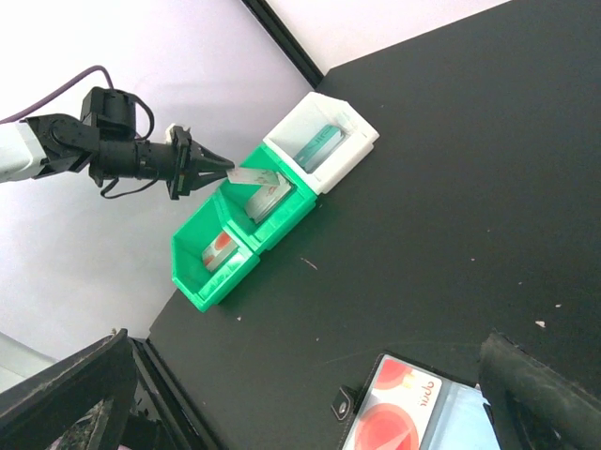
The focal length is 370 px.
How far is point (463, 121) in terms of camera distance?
1.467ft

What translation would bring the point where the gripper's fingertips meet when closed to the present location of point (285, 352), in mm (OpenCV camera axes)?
(-15, 111, 321)

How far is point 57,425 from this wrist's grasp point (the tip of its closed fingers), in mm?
55

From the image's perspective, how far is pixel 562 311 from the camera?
258 mm

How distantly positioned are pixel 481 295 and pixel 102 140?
49.9cm

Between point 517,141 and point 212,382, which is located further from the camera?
point 212,382

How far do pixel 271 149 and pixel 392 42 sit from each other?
0.37 m

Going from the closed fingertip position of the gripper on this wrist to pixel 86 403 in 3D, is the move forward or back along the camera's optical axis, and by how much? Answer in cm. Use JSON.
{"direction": "back", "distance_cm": 2.1}

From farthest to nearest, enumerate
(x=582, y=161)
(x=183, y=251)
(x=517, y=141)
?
1. (x=183, y=251)
2. (x=517, y=141)
3. (x=582, y=161)

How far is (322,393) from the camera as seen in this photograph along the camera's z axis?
352 mm

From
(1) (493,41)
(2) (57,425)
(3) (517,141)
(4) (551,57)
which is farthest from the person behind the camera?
(1) (493,41)

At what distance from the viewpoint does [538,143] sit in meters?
0.35

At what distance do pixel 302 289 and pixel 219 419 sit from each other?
0.590 feet

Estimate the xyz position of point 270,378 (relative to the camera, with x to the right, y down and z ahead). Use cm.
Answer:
(-2.9, 17.0, 40.9)

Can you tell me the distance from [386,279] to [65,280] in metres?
0.58

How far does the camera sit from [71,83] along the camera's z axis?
1.975 feet

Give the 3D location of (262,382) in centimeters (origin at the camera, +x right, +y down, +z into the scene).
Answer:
(-3.9, 17.7, 41.4)

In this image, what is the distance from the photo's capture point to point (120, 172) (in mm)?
515

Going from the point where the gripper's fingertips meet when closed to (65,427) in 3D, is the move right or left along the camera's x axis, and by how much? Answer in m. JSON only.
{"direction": "left", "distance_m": 0.046}

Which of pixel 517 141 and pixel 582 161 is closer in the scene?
pixel 582 161

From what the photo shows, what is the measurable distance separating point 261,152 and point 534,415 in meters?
0.60

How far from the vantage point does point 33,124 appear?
1.404 ft

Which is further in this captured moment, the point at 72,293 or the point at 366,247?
the point at 72,293

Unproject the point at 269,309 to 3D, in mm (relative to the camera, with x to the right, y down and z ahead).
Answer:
(-35, 110, 482)

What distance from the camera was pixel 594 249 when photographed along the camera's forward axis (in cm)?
26.8

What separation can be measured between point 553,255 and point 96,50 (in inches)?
29.59

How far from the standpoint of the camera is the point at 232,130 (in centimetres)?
81.5
